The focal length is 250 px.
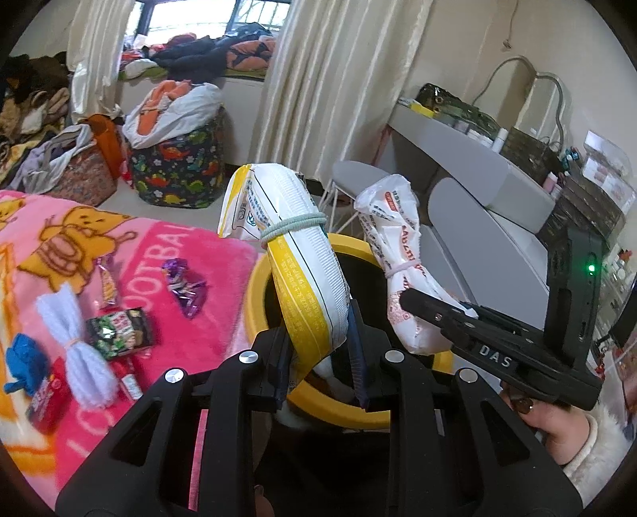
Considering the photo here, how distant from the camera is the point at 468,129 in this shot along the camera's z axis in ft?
3.029

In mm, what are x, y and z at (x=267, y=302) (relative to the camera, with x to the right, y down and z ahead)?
(-54, 53, 251)

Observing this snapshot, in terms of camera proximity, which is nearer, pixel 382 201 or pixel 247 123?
pixel 382 201

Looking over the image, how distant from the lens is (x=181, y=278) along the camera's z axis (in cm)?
24.5

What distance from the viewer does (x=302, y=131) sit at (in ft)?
3.813

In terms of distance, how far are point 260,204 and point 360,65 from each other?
1267mm

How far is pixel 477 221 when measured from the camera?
54.6 cm

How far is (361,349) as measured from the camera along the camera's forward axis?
8.2 centimetres

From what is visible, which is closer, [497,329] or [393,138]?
[497,329]

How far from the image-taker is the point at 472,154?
0.566 meters

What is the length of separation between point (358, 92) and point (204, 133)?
765 millimetres

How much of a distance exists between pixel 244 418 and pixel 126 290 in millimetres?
272

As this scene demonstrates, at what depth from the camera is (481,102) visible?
1.100m

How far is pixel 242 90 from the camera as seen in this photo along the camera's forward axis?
1.083m

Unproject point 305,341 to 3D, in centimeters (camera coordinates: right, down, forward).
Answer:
(-0.5, 3.3, 8.7)

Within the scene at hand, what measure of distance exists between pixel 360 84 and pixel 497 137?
695 millimetres

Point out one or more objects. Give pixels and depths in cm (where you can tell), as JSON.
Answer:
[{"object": "pink blanket", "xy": [191, 247], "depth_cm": 30.8}, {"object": "yellow-rimmed bin", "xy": [259, 286], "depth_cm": 24.6}, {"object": "white desk", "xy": [477, 175], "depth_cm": 54.5}, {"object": "red packet", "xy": [43, 397]}, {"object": "blue cloth", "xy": [22, 365]}, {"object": "purple candy wrapper", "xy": [184, 286], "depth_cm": 24.8}]

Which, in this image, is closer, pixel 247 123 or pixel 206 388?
pixel 206 388
